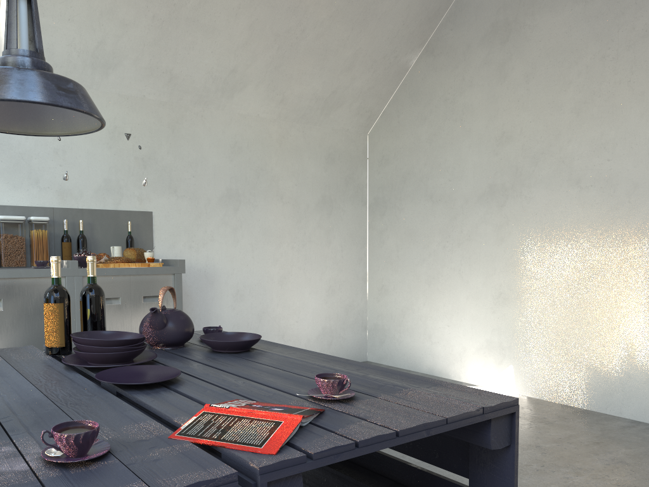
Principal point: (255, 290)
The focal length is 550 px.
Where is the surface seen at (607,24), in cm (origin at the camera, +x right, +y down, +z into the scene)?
(243, -183, 381)

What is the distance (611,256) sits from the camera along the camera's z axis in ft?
12.7

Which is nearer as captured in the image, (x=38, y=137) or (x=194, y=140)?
(x=38, y=137)

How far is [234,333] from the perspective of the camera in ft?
7.03

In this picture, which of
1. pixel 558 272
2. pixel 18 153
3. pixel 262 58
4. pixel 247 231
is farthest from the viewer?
pixel 247 231

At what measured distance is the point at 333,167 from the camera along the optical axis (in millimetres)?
5479

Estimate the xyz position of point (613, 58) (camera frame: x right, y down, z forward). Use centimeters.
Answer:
(246, -159, 379)

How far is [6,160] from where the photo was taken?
382 cm

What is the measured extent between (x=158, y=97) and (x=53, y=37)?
0.91 m

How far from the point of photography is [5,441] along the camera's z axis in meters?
1.05

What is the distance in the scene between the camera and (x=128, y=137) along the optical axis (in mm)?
4289

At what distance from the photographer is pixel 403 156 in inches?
210

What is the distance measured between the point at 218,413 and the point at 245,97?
4.05 metres

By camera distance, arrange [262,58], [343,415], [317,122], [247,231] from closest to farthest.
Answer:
[343,415], [262,58], [247,231], [317,122]

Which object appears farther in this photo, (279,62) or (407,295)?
(407,295)

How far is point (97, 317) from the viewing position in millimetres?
2003

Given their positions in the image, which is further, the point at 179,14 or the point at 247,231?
the point at 247,231

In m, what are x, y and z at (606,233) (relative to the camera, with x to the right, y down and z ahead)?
(2.46, -0.40, 3.88)

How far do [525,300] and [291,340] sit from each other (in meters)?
2.06

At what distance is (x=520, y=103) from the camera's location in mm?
4348

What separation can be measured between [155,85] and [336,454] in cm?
390

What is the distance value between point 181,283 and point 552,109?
306 cm

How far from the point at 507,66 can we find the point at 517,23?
0.31 metres
